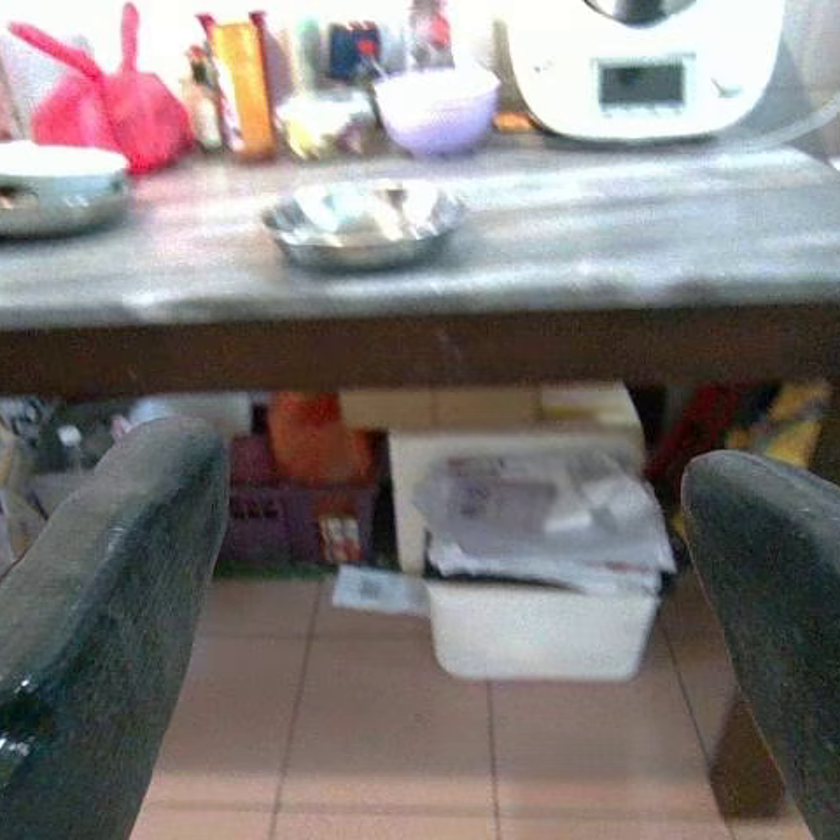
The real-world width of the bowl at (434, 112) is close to 126 millimeters.
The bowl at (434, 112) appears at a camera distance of 781 millimeters.
